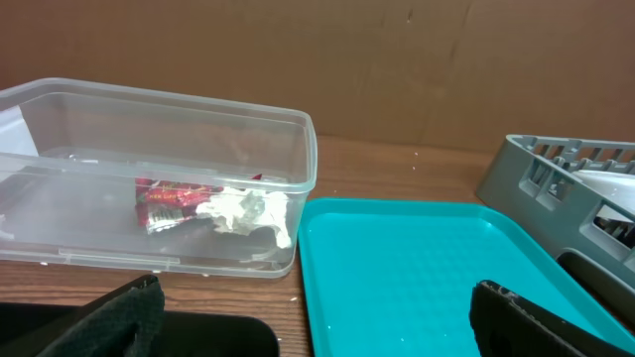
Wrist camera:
The gap from the gripper tips to the teal tray at (398, 256) is around 28.7 cm.
